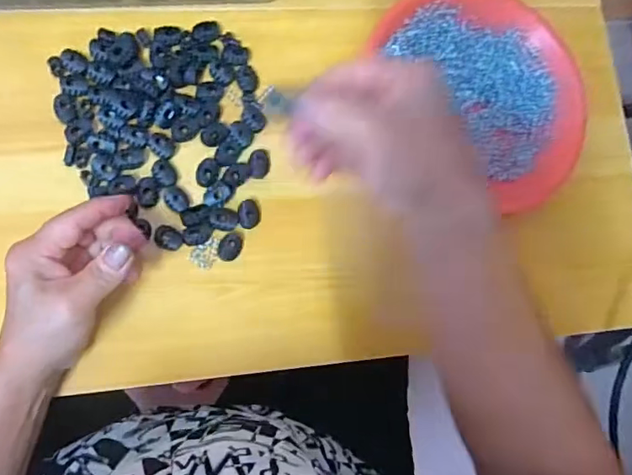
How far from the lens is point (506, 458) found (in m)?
0.33

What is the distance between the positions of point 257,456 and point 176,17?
334mm

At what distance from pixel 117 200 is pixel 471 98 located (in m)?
0.31

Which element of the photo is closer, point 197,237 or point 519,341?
point 519,341

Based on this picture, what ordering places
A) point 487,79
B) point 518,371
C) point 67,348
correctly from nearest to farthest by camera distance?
point 67,348
point 518,371
point 487,79

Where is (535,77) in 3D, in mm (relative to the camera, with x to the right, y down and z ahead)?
(178, -133, 493)

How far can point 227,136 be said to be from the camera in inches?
16.20

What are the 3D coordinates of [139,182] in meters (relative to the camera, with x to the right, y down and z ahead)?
(-0.135, -0.042, 0.381)

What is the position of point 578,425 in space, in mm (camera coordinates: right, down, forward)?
(149, 111, 331)

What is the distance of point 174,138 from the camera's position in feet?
1.31

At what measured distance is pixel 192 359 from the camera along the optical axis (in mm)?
384

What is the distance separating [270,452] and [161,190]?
0.681 feet

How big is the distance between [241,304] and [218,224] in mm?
65

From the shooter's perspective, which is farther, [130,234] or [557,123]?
[557,123]

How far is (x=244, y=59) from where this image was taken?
1.413 feet

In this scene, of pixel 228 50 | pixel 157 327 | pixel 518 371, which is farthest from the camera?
pixel 228 50

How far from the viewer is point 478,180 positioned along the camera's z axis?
0.31 metres

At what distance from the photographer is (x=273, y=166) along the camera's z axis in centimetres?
41.7

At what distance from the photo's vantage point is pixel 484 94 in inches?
19.12

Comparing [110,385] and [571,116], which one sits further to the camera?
[571,116]

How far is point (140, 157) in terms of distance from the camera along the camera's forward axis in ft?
1.27

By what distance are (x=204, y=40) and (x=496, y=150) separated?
263mm
